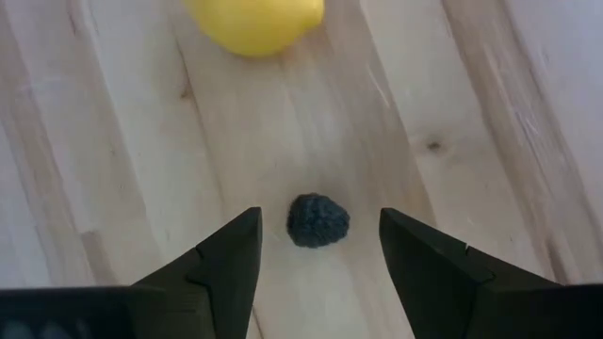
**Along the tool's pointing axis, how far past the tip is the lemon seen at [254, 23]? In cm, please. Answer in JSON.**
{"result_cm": 3.3}

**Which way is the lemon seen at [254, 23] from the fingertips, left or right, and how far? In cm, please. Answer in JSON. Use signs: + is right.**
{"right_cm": -2.7}

